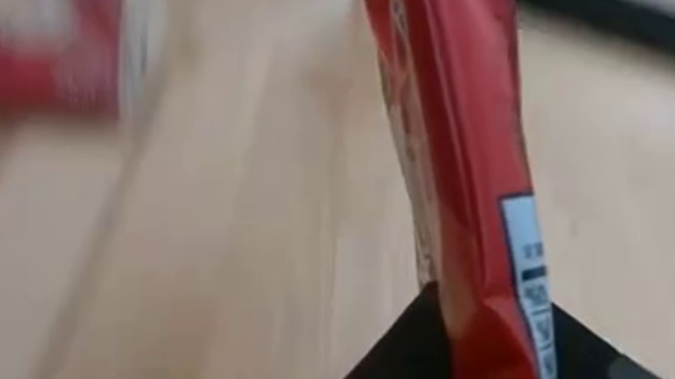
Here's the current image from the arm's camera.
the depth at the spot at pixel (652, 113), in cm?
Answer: 41.4 cm
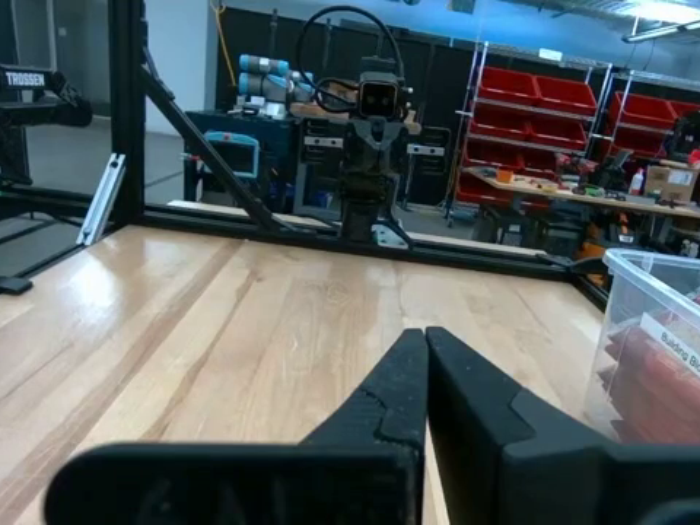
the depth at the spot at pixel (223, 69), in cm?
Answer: 451.1 cm
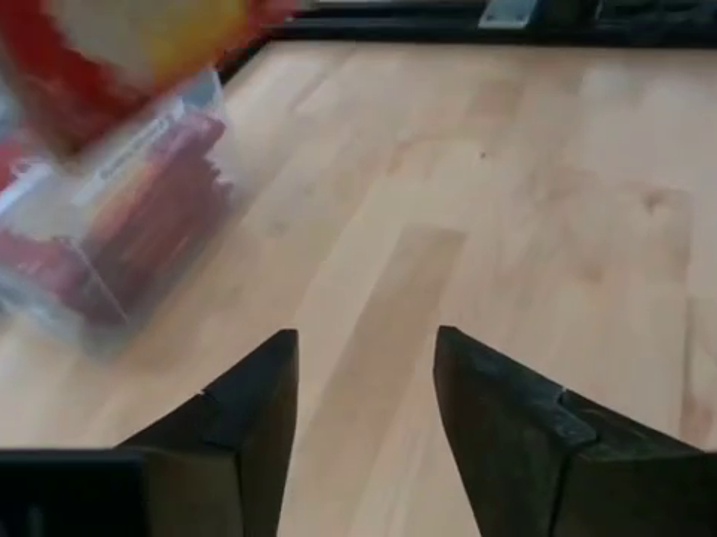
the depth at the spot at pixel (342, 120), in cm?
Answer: 50.4 cm
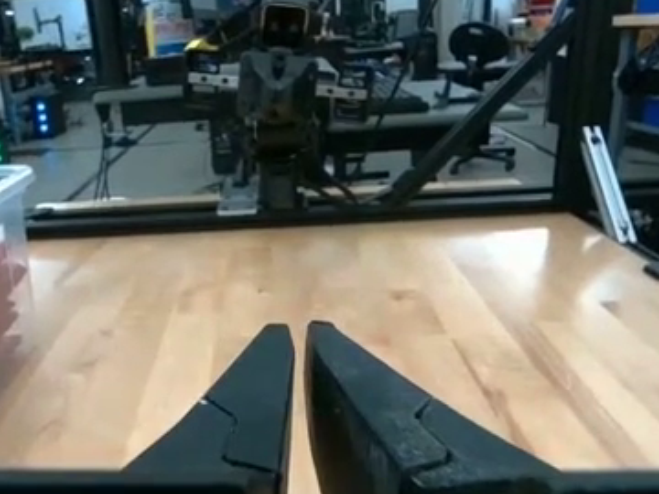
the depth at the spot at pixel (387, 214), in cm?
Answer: 77.6 cm
